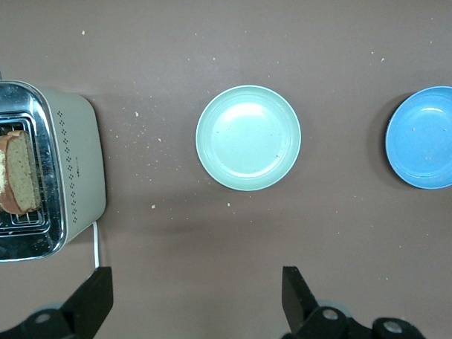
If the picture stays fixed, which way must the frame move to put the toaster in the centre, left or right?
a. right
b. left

b.

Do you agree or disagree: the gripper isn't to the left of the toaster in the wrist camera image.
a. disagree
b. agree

b.

